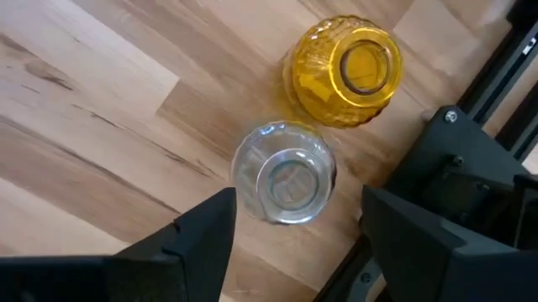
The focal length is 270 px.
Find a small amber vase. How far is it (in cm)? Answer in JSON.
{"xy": [342, 62], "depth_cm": 12.8}
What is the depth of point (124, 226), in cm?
21.4
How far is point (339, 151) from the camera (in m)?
0.232
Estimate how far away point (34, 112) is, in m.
0.191
